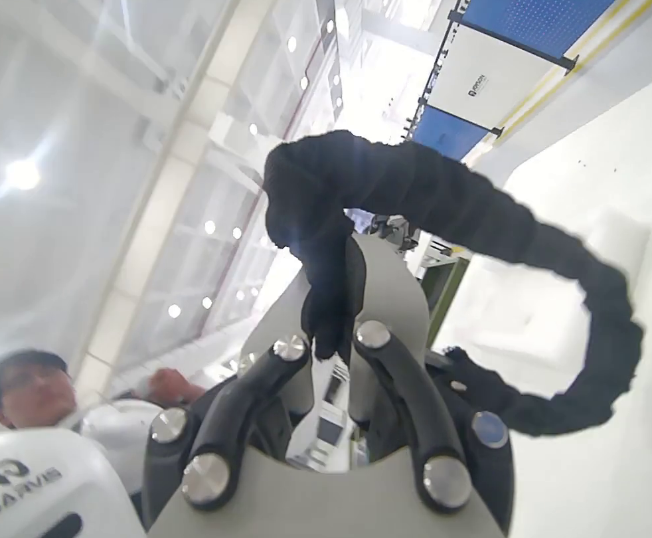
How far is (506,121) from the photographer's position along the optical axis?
11.197 ft

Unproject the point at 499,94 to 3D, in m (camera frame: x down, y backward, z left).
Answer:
(-1.766, -3.097, -1.765)

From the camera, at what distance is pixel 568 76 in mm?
2482

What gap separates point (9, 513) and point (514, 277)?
2.100 feet

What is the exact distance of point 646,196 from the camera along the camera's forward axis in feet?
0.99

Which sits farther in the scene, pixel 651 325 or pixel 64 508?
pixel 64 508

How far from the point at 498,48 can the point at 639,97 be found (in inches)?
118.26

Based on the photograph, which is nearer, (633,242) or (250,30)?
(633,242)

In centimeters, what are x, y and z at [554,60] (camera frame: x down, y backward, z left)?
(-170.1, -242.4, -186.5)

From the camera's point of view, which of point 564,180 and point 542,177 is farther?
point 542,177

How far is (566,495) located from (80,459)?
1.662ft

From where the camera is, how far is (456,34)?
265.9 centimetres

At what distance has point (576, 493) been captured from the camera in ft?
0.81

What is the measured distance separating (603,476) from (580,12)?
10.014ft

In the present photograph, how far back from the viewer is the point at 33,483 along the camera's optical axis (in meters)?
0.28

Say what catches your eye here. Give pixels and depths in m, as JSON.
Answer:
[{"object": "foam block", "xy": [619, 240], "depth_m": 0.282}]

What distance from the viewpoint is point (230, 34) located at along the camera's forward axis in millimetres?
4706

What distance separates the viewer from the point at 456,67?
3.02 m
